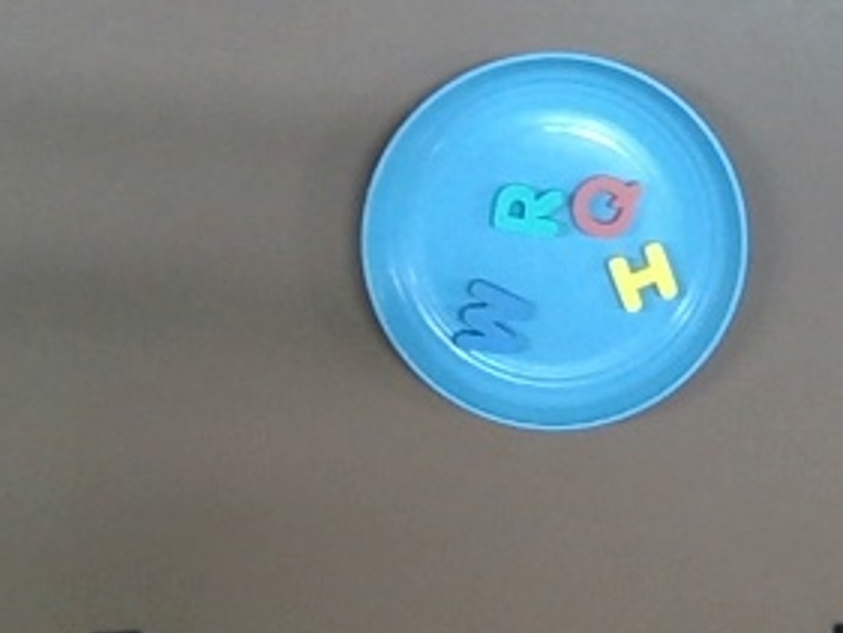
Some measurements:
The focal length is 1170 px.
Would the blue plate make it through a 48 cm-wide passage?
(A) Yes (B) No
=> (A)
